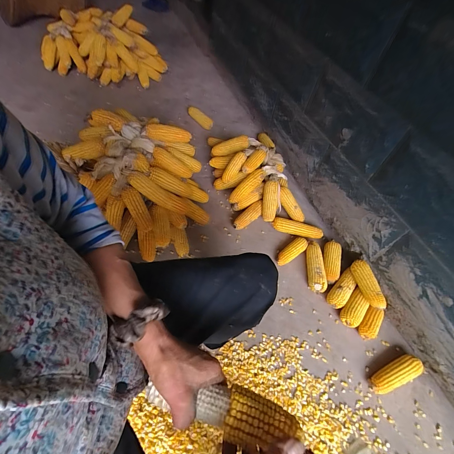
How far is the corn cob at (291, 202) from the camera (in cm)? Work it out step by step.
Edges: (280, 186), (302, 222)
Real size ~ 17.6 cm
Apparent size = sqrt((302 - 280)**2 + (222 - 186)**2) = 42 px
Focal length ~ 250 px
Distance from the camera = focal length * real size / apparent size = 250 * 17.6 / 42 = 104.8 cm
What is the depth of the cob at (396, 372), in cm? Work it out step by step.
Edges: (372, 389), (420, 360)
Real size ~ 17.1 cm
Apparent size = sqrt((420 - 372)**2 + (389 - 360)**2) = 56 px
Distance from the camera = focal length * real size / apparent size = 250 * 17.1 / 56 = 76.3 cm
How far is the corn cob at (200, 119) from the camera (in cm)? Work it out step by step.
Edges: (187, 107), (212, 127)
Real size ~ 17.4 cm
Apparent size = sqrt((212 - 187)**2 + (127 - 107)**2) = 32 px
Distance from the camera = focal length * real size / apparent size = 250 * 17.4 / 32 = 135.9 cm
